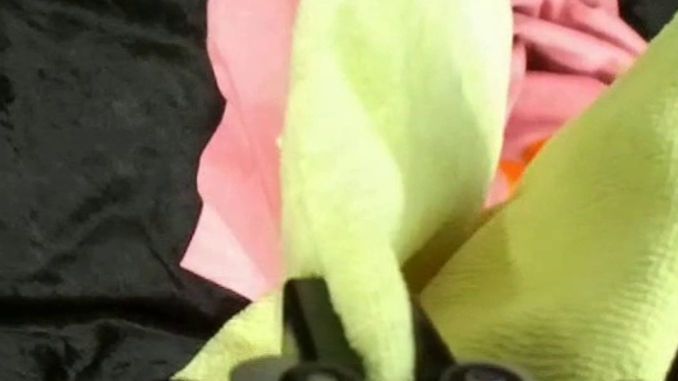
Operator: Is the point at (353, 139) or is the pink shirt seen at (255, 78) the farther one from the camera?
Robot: pink shirt seen at (255, 78)
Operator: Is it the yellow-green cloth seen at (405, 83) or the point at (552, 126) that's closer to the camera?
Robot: yellow-green cloth seen at (405, 83)
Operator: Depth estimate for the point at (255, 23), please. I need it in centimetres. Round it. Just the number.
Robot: 32
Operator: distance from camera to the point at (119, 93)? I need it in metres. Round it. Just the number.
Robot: 0.39
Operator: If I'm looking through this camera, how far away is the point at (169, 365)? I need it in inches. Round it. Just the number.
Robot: 18
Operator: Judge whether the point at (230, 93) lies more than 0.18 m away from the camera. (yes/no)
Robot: yes
